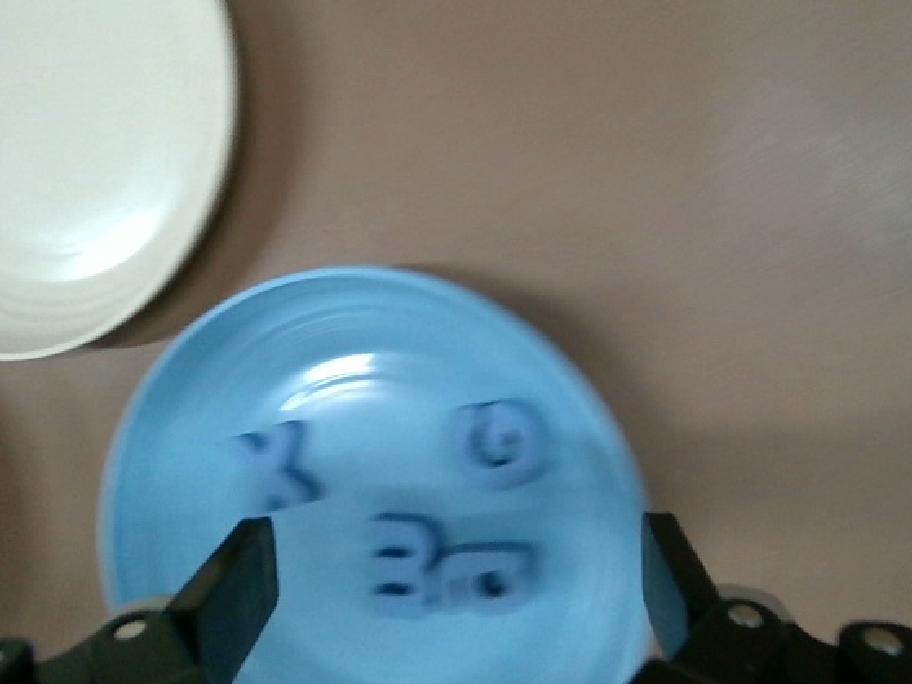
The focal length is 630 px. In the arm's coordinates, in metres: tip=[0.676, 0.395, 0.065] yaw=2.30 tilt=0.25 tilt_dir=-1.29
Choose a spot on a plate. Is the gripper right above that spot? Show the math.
Plate: pixel (105, 46)
Going straight down, the gripper lands at: (508, 464)
Gap right in the image ≈ -0.167 m
Gap up in the image ≈ 0.164 m
Image right, in the arm's axes = (cos(yaw), sin(yaw)) = (cos(2.30), sin(2.30)) = (-0.666, 0.746)
Image up, in the arm's axes = (-sin(yaw), cos(yaw)) = (-0.746, -0.666)
Move = gap right · image right + gap up · image up = -0.167 · (-0.666, 0.746) + 0.164 · (-0.746, -0.666) = (-0.011, -0.234) m
Goal = tip + move = (0.676, 0.395) + (-0.011, -0.234) = (0.665, 0.161) m
Length of the move = √((-0.011)² + (-0.234)²) = 0.234 m
Lined up (within 0.02 m)? 0.234 ≥ 0.02, so no
